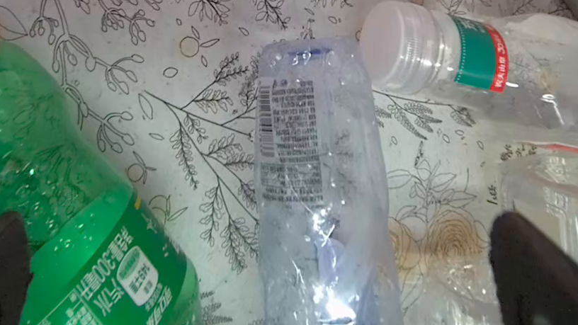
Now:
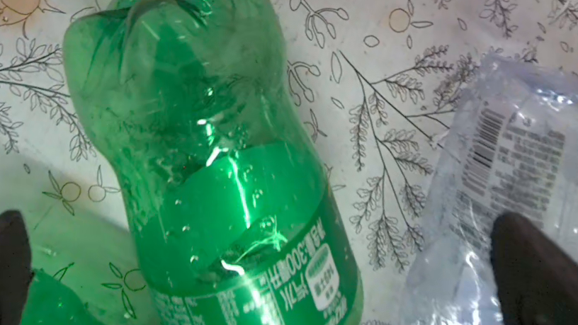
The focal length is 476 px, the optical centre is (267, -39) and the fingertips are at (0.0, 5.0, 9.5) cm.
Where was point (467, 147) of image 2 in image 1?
[259, 125]
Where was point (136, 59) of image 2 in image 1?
out of view
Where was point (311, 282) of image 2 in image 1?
[124, 283]
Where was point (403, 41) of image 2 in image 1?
[198, 62]
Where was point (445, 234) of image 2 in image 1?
[264, 205]
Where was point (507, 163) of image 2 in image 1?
[280, 121]
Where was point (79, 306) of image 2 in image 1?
out of view
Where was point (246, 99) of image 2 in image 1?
[35, 156]
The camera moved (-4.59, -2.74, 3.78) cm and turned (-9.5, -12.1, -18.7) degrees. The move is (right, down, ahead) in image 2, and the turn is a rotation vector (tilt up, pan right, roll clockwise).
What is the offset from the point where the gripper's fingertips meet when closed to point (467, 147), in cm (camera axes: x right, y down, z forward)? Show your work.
In image 1: (259, 125)
Lens distortion: small
Corrected for the turn = (259, 125) rotated by (9.5, 12.1, 18.7) degrees = (319, 48)
Shift in x = 319 - 467 = -148 px
Pixels from centre = 319 - 267 = 52 px
Depth = (focal length × move right - pixels from centre × move ahead) / shift = (476 × (-4.59) - 52 × 3.78) / (-148) = (-2184.84 - 196.56) / (-148) = -2381.4 / (-148) = 16.1 cm
Right of the camera ≈ 6.8 cm
Down from the camera ≈ 5.9 cm
Offset = (right, down, depth) - fingertips = (6.8, 5.9, 16.1) - (0.0, 5.0, 9.5) = (6.8, 0.9, 6.6) cm
Is that point where the fingertips would close? no
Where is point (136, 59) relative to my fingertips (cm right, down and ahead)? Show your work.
In image 1: out of view, so can't triangulate
Estimated depth ≈ 12.7 cm
Right of the camera ≈ -3.5 cm
Down from the camera ≈ 2.4 cm
Offset = (right, down, depth) - fingertips = (-3.5, 2.4, 12.7) - (0.0, 5.0, 9.5) = (-3.5, -2.6, 3.2) cm
Is that point where the fingertips would close? no
